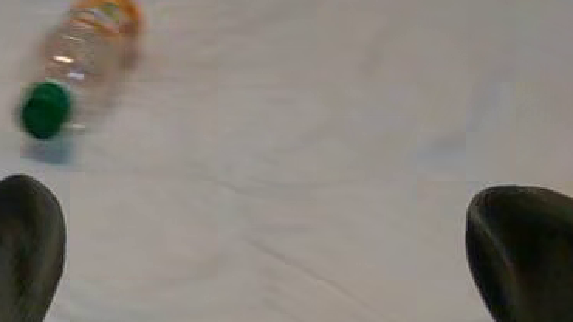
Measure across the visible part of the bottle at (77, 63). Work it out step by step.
Real size ≈ 6.1 cm
Opposite edges: (44, 44), (116, 87)
Apparent size = √((116 − 44)² + (87 − 44)²) = 84 px
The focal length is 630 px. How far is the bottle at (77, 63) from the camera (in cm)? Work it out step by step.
Depth = focal length × real size / apparent size = 630 × 6.1 / 84 = 45.8 cm
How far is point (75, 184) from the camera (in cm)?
37.5
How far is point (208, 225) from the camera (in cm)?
36.0
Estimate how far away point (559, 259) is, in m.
0.078
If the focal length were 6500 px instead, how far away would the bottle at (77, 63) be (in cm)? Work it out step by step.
Depth = focal length × real size / apparent size = 6500 × 6.1 / 84 = 472.0 cm
